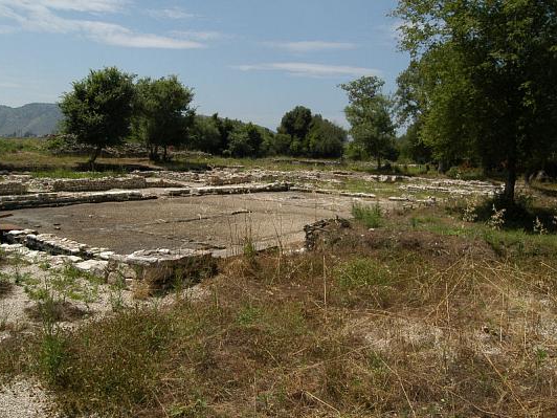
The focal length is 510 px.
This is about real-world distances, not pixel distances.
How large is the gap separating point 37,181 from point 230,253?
16.4 metres

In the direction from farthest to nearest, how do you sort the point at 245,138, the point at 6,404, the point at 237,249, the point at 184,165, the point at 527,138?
the point at 245,138, the point at 184,165, the point at 527,138, the point at 237,249, the point at 6,404

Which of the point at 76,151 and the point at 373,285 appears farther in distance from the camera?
the point at 76,151

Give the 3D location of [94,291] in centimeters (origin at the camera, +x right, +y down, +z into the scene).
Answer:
(-297, 134, 815)

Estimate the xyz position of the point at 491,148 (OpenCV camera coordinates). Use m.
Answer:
(6.71, -1.91, 16.13)

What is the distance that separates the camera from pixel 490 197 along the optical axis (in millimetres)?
18364

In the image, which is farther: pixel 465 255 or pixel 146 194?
pixel 146 194

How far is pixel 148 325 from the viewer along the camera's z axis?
5891mm

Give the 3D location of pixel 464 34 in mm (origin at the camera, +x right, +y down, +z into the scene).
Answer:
(5525, -5200, 15215)

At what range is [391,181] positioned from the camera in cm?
3197

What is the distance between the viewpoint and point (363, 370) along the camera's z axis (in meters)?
4.93

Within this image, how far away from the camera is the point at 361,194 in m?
24.5

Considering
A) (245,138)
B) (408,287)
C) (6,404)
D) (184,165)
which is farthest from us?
(245,138)

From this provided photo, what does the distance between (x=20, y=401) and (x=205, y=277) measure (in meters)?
4.30

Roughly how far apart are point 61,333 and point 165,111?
35.6 meters

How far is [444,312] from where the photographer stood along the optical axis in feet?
21.1

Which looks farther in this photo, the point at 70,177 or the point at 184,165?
the point at 184,165

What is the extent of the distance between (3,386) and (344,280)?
16.0ft

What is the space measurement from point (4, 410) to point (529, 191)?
24243mm

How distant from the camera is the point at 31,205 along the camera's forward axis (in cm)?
1891

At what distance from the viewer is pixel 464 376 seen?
487 centimetres

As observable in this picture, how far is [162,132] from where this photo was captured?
40.0m

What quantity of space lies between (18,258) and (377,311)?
23.8 ft
